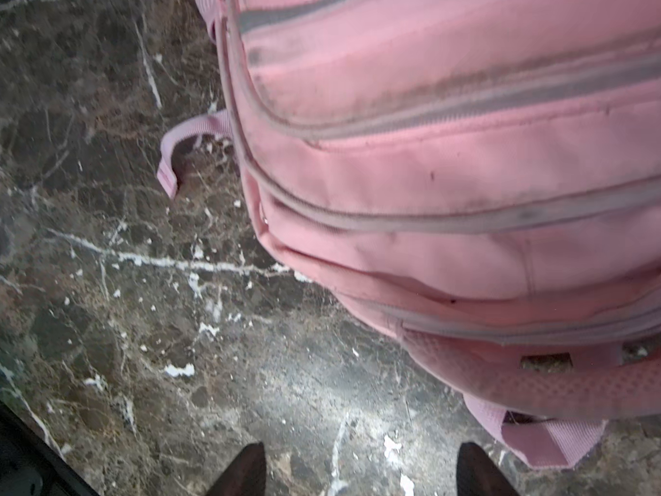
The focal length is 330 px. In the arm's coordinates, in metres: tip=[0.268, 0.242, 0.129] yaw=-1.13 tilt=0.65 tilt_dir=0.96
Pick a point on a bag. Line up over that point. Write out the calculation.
Bag: at (534, 158)
Spot straight below the gripper: (420, 376)
Gap right in the image ≈ 0.055 m
Gap up in the image ≈ 0.089 m
Image right, in the arm's axes = (cos(yaw), sin(yaw)) = (cos(-1.13), sin(-1.13)) = (0.427, -0.904)
Image up, in the arm's axes = (-sin(yaw), cos(yaw)) = (0.904, 0.427)
Move = gap right × image right + gap up × image up = 0.055 × (0.427, -0.904) + 0.089 × (0.904, 0.427) = (0.104, -0.012) m
Target = tip + move = (0.268, 0.242) + (0.104, -0.012) = (0.372, 0.230) m
Distance to move = √(0.104² + (-0.012)²) = 0.105 m
Lined up before moving (within 0.02 m)? 0.105 ≥ 0.02, so no
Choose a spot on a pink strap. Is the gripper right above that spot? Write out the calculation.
Pink strap: at (214, 123)
Spot straight below the gripper: (420, 376)
Gap right in the image ≈ -0.151 m
Gap up in the image ≈ 0.172 m
Image right, in the arm's axes = (cos(yaw), sin(yaw)) = (cos(-1.13), sin(-1.13)) = (0.427, -0.904)
Image up, in the arm's axes = (-sin(yaw), cos(yaw)) = (0.904, 0.427)
Move = gap right × image right + gap up × image up = -0.151 × (0.427, -0.904) + 0.172 × (0.904, 0.427) = (0.091, 0.210) m
Target = tip + move = (0.268, 0.242) + (0.091, 0.210) = (0.359, 0.452) m
Distance to move = √(0.091² + 0.210²) = 0.229 m
Lined up (within 0.02 m)? 0.229 ≥ 0.02, so no
